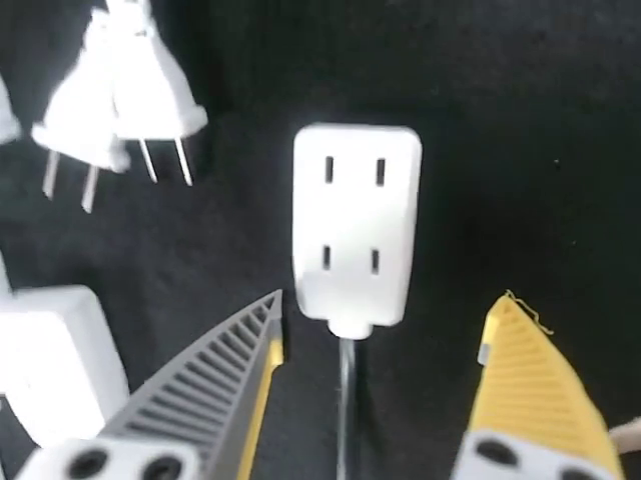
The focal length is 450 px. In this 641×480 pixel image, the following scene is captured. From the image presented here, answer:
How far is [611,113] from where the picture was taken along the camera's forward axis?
11.6cm

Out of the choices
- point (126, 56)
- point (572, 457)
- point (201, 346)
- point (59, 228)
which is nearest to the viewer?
point (572, 457)

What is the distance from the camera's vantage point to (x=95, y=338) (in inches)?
5.72

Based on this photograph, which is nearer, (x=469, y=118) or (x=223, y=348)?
(x=223, y=348)

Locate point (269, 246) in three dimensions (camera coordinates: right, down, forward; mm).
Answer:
(-12, 4, 140)

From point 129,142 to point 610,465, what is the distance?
0.458 ft

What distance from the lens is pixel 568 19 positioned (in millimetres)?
113

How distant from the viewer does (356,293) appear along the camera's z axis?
4.86 inches

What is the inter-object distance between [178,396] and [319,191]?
6.0cm

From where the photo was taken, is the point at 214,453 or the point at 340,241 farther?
the point at 340,241

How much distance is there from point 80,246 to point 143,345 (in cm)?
3.9

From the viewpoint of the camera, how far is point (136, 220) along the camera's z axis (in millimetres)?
146

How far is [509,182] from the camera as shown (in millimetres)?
124

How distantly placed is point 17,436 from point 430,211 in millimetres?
176

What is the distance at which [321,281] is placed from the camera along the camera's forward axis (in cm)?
12.5

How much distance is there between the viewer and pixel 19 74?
142 millimetres

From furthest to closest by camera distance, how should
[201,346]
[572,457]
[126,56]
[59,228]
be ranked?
[59,228], [126,56], [201,346], [572,457]

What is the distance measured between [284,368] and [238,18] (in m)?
0.107

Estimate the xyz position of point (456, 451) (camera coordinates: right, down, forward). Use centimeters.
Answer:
(4.7, 6.9, 14.6)

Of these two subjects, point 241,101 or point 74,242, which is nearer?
point 241,101

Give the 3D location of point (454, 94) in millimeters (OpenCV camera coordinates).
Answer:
(38, -37, 121)

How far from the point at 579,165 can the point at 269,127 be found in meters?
0.084

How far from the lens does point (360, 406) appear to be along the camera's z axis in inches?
5.83
